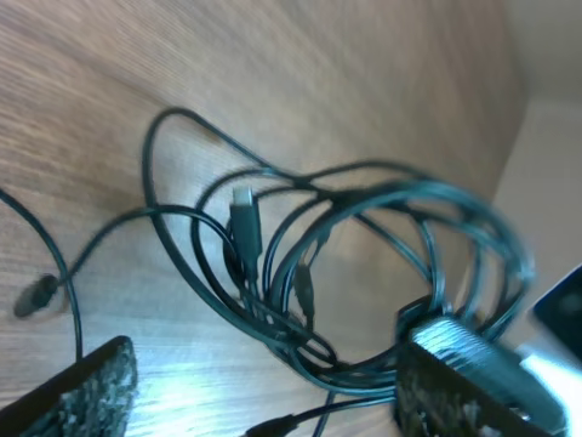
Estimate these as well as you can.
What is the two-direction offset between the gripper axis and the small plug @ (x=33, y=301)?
It's 12.8 cm to the left and 6.0 cm down.
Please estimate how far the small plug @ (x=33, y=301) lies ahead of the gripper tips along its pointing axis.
Roughly 9.9 cm.
